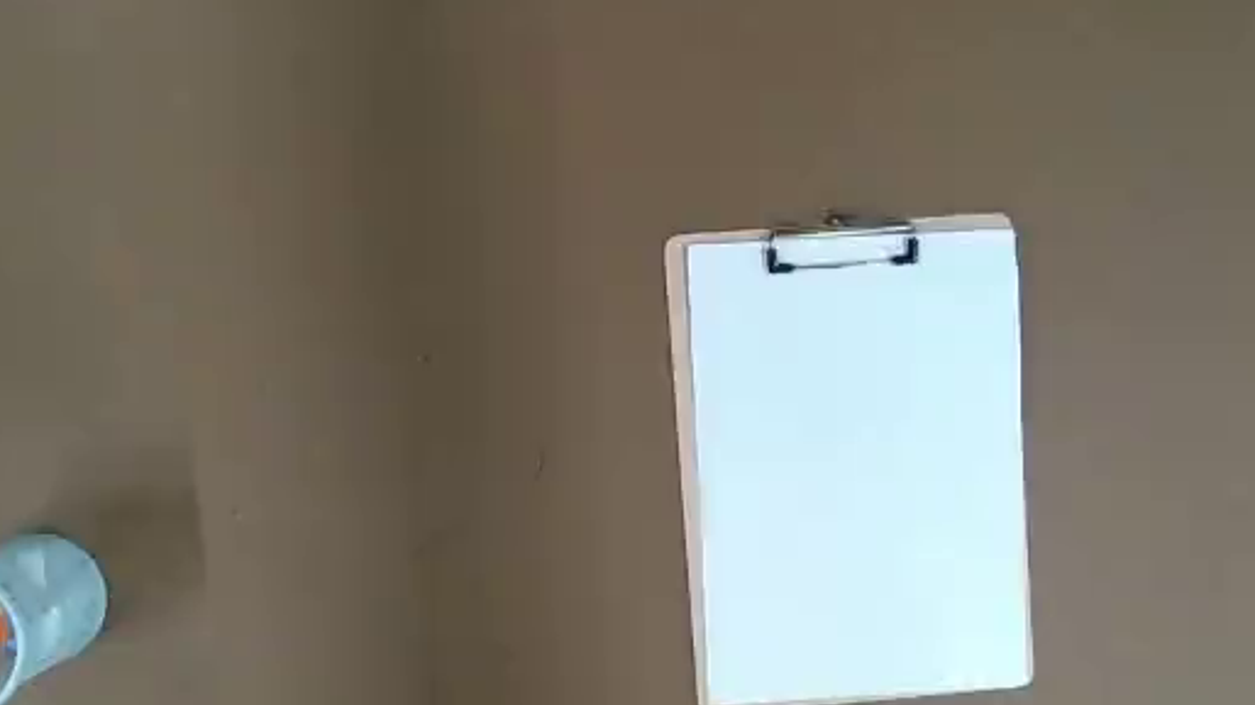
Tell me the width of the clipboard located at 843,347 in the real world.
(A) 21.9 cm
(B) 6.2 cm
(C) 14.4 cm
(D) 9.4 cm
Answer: (A) 21.9 cm
